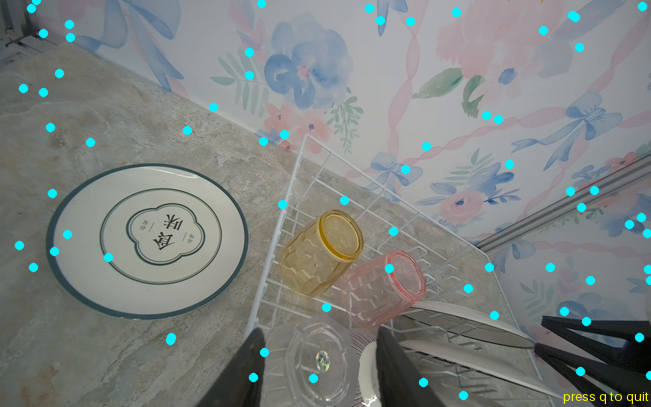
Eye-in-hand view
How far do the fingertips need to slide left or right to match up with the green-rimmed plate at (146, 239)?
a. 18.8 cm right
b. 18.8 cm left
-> b
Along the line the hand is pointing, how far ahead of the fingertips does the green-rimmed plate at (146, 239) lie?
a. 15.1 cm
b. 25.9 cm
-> a
